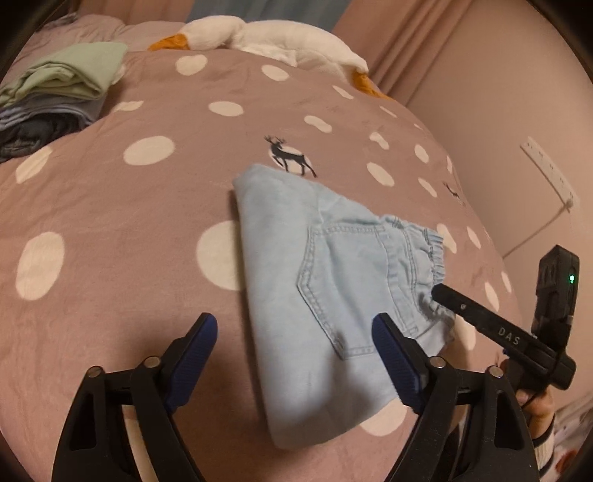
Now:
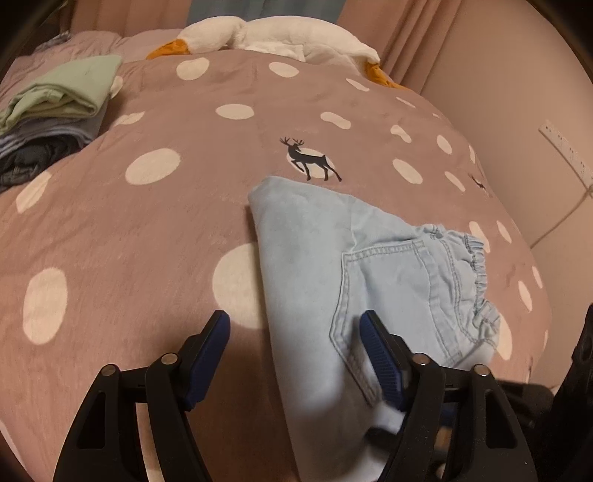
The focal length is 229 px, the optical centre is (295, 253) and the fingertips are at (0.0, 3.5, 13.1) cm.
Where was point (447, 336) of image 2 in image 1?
[405, 311]
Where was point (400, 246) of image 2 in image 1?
[362, 228]
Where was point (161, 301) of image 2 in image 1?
[151, 263]
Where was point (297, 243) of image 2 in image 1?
[273, 212]
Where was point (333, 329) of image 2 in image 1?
[300, 280]
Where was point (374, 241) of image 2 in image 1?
[338, 220]
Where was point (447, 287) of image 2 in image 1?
[403, 269]
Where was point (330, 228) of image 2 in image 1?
[301, 206]
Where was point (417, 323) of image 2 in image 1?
[376, 295]
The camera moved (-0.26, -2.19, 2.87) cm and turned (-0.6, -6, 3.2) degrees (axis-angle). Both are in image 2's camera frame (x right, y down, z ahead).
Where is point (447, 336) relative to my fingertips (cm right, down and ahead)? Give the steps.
Match in image 1: (405, 311)
Lens distortion: too large to triangulate
Depth: about 14.6 cm
Right of the camera: about 12.3 cm
Down from the camera: about 6.6 cm
From the fingertips = (right, down, depth) - fingertips = (12.3, 6.6, 14.6) - (0.0, 3.5, 13.1) = (12.3, 3.1, 1.5) cm
Between the fingers? no
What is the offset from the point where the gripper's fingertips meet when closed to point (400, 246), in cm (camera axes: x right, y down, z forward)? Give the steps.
Match in image 1: (362, 228)
Lens distortion: small
Corrected for the turn = (362, 228) rotated by (0.6, 6, -3.2) degrees = (387, 220)
Parallax in y = 220 - 246 = -26 px
Pixels from centre = 220 - 253 = -33 px
Depth = (focal length * move down - pixels from centre * move ahead) / parallax = (229 * (-2.19) - (-33) * 2.87) / (-26) = (-501.51 - (-94.71)) / (-26) = -406.8 / (-26) = 15.6 cm
Right of the camera: about 7.7 cm
Down from the camera: about -0.5 cm
From the fingertips = (right, down, depth) - fingertips = (7.7, -0.5, 15.6) - (0.0, 3.5, 13.1) = (7.7, -4.0, 2.5) cm
Between the fingers? no
